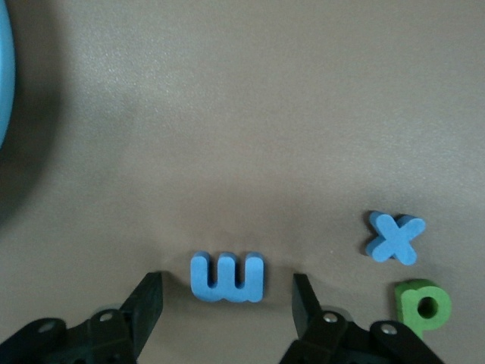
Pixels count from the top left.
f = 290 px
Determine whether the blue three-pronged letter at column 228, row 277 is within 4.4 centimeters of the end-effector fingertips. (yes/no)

yes

